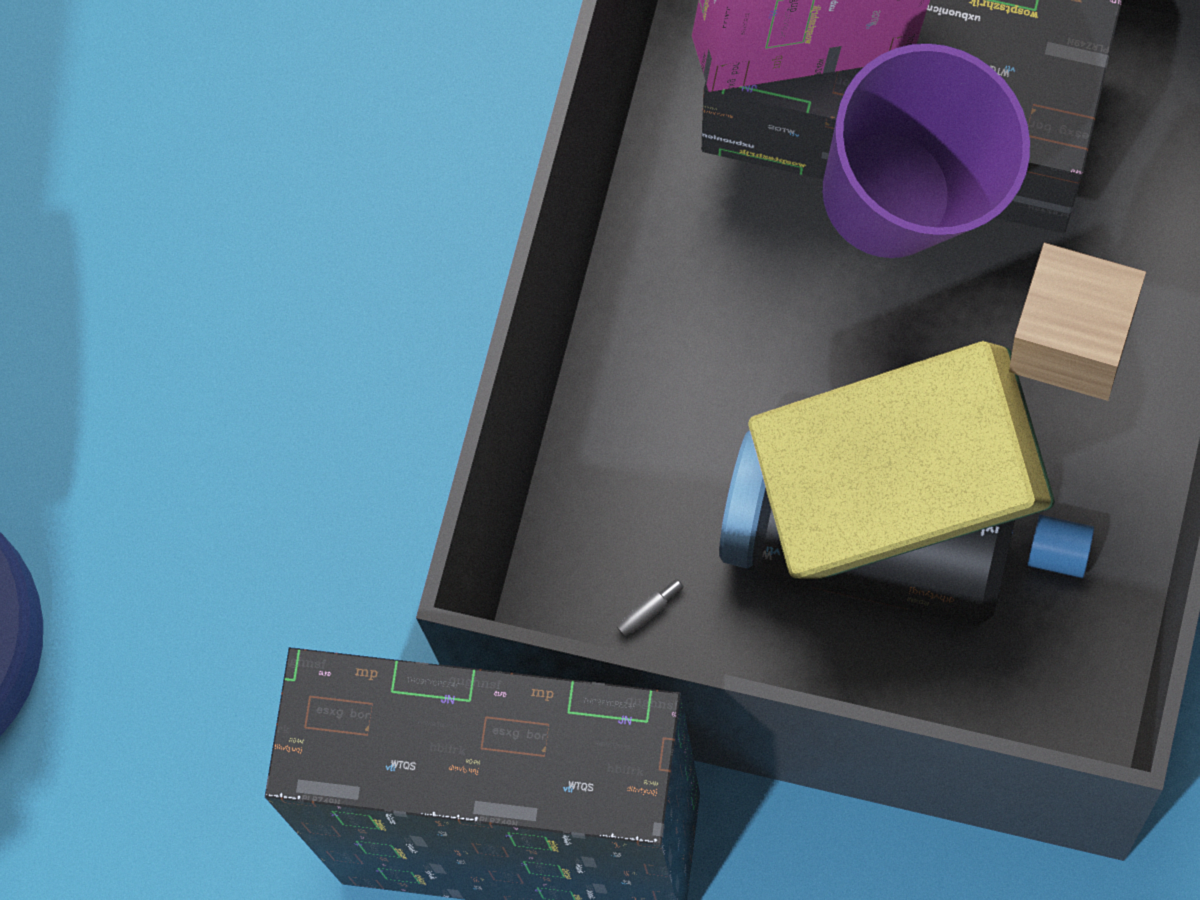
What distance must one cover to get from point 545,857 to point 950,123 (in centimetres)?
35.5

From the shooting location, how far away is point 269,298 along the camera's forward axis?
5.077ft

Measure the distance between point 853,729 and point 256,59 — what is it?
1.556 ft

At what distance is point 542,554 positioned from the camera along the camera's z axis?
1502mm

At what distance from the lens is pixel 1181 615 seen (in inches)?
51.92

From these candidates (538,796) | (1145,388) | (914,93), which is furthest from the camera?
(1145,388)

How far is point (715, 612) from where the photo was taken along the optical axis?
1.489 m

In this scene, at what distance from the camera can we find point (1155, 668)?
4.697 ft

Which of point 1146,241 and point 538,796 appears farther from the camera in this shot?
point 1146,241

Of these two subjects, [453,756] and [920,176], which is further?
[920,176]

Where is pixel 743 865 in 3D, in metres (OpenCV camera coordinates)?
(0.063, 0.182, 1.459)

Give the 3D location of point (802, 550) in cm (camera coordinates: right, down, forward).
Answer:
(8.5, 4.2, 139.8)

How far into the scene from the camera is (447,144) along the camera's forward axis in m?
1.563

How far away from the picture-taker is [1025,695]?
4.821 feet

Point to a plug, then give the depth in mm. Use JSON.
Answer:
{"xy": [648, 608], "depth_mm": 1483}

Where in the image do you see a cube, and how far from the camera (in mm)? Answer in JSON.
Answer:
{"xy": [1076, 321], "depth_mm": 1349}

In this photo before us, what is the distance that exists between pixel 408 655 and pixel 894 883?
0.239m

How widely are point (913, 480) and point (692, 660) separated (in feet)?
0.518

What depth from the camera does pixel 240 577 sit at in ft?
4.956
